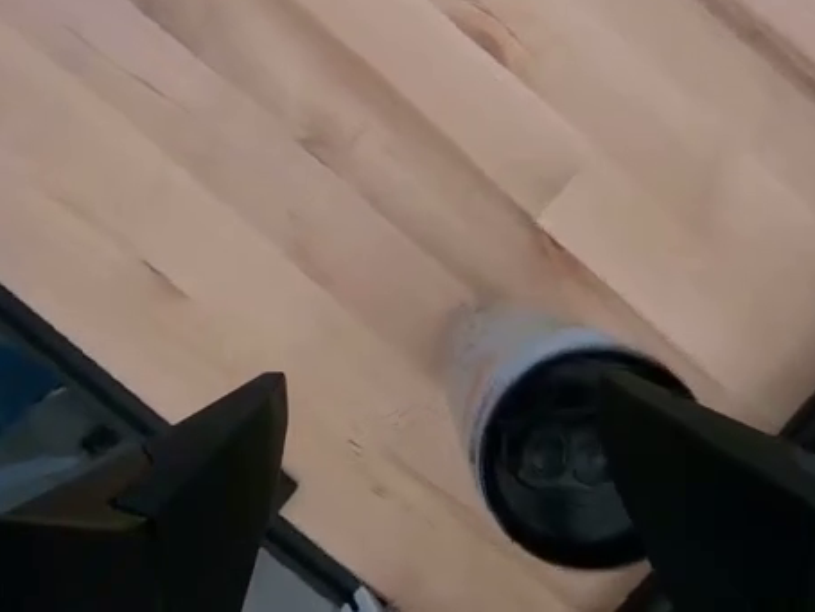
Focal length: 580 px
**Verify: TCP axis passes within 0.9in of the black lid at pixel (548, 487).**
No

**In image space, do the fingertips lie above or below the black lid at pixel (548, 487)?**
Above

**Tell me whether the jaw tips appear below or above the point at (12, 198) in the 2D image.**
Below

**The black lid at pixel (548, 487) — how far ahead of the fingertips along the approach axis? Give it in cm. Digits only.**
1.3

